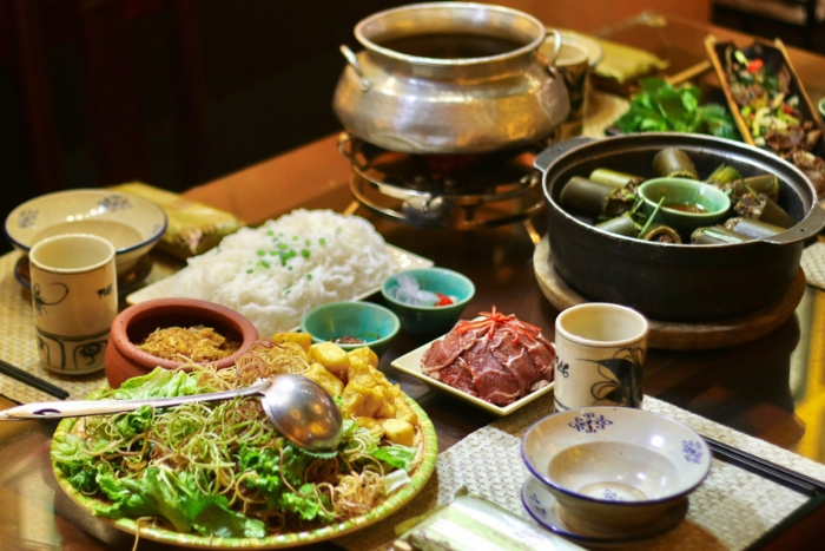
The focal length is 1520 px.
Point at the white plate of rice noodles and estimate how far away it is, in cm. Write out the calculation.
Pixel: (286, 268)
Endpoints: (126, 299), (430, 261)
Size in the image = sqrt((430 - 126)**2 + (299 - 261)**2) = 306 px
Real size ~ 27.0 cm
Depth = focal length * real size / size in the image = 1520 * 27.0 / 306 = 134.1 cm
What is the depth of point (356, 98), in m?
1.443
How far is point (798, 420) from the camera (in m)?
1.206
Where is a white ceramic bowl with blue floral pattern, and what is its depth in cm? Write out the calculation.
Pixel: (615, 464)
Endpoints: (521, 454), (707, 473)
Size in the image = sqrt((707 - 521)**2 + (473 - 454)**2) = 187 px
Real size ~ 13.3 cm
Depth = focal length * real size / size in the image = 1520 * 13.3 / 187 = 108.1 cm
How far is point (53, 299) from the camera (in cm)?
124.3
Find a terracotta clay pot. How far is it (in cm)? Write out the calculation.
Pixel: (169, 317)
Endpoints: (106, 348), (245, 317)
Size in the image = sqrt((245 - 106)**2 + (348 - 317)**2) = 142 px
Real size ~ 11.4 cm
Depth = focal length * real size / size in the image = 1520 * 11.4 / 142 = 122.0 cm
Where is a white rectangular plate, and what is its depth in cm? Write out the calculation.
Pixel: (169, 282)
Endpoints: (126, 296), (430, 261)
Size in the image = sqrt((430 - 126)**2 + (296 - 261)**2) = 306 px
Real size ~ 27.1 cm
Depth = focal length * real size / size in the image = 1520 * 27.1 / 306 = 134.6 cm
